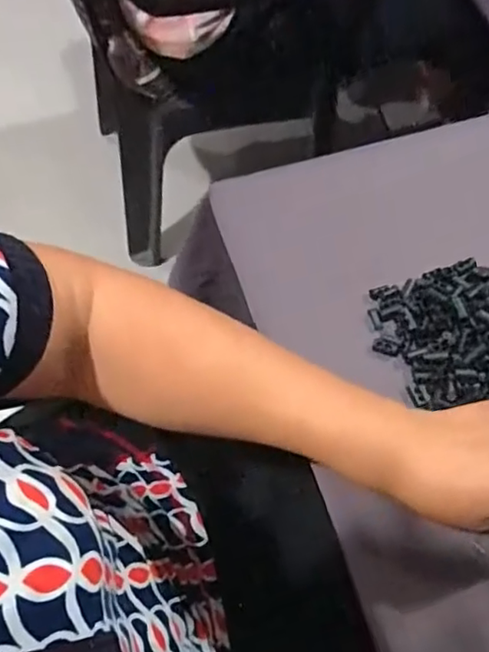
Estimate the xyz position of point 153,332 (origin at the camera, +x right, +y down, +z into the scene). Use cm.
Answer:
(-5.0, 0.7, 33.7)

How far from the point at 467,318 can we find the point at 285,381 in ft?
0.587

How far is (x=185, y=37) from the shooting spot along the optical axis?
80.9 cm

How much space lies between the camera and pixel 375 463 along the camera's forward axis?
13.23 inches

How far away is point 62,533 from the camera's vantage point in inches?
9.92

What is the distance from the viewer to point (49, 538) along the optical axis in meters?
0.245

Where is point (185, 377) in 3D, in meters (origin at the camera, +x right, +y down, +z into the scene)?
(-0.033, 0.033, 0.338)

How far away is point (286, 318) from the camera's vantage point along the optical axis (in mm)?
467

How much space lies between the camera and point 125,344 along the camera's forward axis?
331 mm

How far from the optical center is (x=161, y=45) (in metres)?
0.822

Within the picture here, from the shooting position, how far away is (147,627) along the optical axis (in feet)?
1.089

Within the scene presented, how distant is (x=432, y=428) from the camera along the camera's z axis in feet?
1.108

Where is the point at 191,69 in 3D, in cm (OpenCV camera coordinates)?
(-6.7, -32.7, 85.4)
